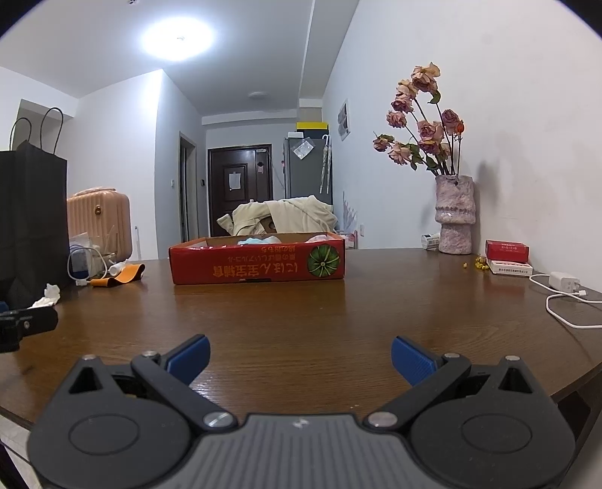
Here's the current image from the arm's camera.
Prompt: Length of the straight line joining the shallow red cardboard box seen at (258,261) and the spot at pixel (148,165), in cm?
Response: Roughly 286.2 centimetres

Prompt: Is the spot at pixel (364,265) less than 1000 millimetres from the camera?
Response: Yes

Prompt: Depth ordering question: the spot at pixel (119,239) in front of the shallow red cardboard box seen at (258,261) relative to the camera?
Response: No

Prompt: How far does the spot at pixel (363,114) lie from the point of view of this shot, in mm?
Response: Roughly 1780 millimetres

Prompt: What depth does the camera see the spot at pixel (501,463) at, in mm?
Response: Roughly 32 millimetres

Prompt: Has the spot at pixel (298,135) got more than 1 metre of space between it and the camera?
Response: Yes

